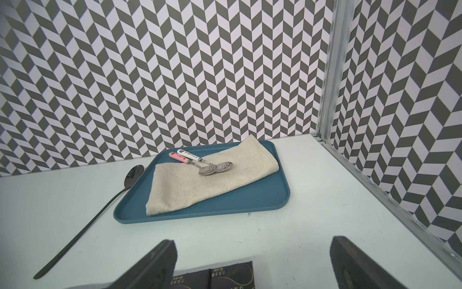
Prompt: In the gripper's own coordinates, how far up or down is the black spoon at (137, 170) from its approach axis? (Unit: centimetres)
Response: Shift 11.4 centimetres down.

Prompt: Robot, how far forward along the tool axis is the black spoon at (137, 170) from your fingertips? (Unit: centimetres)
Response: I'd say 24.0 centimetres.

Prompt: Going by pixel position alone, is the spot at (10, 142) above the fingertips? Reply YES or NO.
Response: YES.

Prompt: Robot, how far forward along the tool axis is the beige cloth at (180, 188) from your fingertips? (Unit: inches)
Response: The beige cloth at (180, 188): 7.0 inches.

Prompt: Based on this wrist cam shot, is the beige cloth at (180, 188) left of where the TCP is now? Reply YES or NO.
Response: YES

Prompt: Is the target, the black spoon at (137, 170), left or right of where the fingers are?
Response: Going by the photo, left.

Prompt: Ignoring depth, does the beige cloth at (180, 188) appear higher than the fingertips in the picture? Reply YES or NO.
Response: YES.

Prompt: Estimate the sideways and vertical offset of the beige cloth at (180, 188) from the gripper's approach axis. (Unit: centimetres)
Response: It's 11.3 centimetres left and 11.0 centimetres down.

